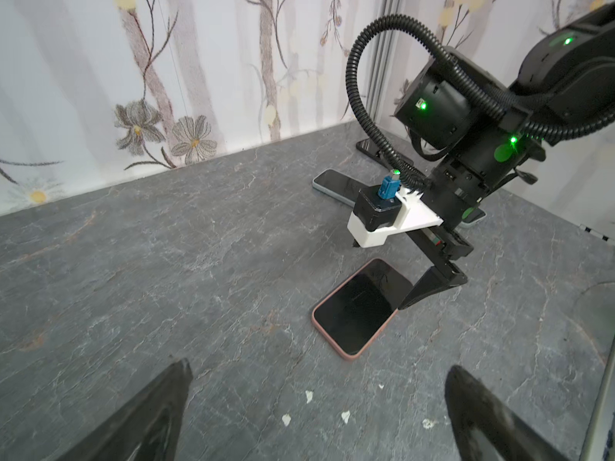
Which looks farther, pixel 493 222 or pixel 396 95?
pixel 396 95

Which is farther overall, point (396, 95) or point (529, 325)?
point (396, 95)

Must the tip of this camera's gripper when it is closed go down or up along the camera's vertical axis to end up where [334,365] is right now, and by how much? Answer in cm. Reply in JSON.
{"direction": "down", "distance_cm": 9.6}

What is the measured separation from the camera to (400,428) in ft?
0.843

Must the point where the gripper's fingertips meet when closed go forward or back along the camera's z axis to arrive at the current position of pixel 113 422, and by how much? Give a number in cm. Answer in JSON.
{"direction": "back", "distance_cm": 2.5}

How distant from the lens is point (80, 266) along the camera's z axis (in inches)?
14.70

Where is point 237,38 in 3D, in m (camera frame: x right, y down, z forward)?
(-0.148, -0.386, 0.554)

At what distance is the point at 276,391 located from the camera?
10.86 inches

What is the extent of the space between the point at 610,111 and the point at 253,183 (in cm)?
49.2

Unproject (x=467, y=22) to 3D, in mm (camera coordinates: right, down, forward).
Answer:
(390, -476, 608)

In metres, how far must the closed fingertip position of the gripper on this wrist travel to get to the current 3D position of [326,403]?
0.213

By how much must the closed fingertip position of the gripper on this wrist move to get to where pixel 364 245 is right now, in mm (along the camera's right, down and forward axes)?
(51, -37, 144)

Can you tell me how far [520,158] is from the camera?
230 mm

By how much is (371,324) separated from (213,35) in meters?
0.588

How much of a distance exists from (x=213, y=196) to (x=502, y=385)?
1.673 ft

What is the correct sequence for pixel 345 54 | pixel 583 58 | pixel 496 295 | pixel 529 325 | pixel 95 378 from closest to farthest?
pixel 583 58 → pixel 95 378 → pixel 529 325 → pixel 496 295 → pixel 345 54

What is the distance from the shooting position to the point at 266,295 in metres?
0.356

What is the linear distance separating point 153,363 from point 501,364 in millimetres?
404

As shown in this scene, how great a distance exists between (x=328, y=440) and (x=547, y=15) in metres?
0.802

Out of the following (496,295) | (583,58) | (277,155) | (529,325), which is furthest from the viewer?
(277,155)

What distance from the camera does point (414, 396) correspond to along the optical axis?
27.8 cm

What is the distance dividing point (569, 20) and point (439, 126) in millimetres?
548

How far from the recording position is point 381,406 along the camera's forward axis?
0.270 meters

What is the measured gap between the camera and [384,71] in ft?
2.663

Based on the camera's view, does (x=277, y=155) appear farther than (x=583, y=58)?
Yes

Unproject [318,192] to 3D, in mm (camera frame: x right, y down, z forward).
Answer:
(24, -74, 532)

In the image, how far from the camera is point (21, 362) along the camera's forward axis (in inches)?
11.21
